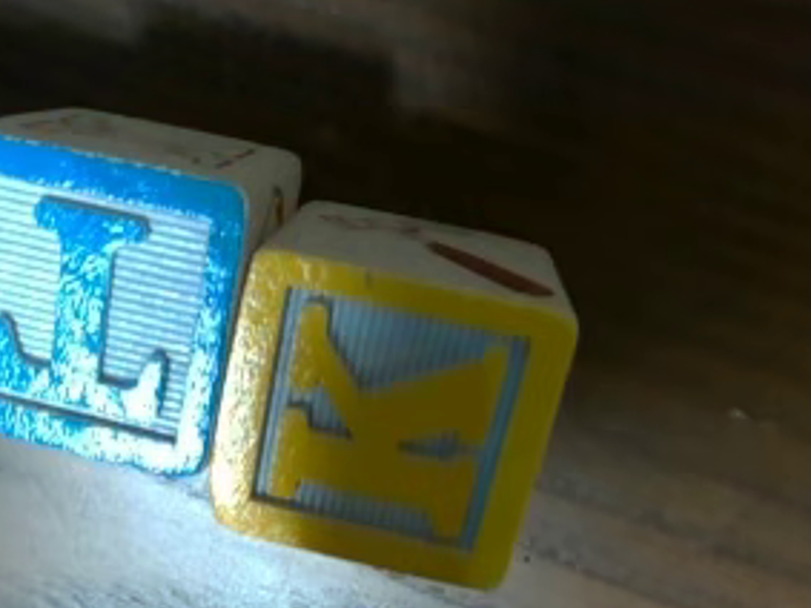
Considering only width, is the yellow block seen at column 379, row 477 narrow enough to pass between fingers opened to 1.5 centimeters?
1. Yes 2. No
2.
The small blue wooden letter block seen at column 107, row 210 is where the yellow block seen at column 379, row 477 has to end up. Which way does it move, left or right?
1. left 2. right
1.
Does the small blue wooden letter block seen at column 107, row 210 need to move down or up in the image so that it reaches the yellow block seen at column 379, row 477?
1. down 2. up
1.
